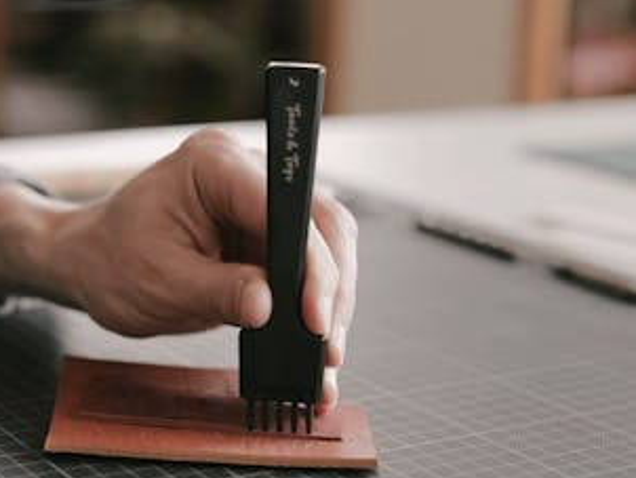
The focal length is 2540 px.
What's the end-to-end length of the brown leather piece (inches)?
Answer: 4.2 in
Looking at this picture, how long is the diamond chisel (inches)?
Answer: 4.7 in
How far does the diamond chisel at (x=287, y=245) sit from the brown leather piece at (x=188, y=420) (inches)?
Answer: 2.8 in
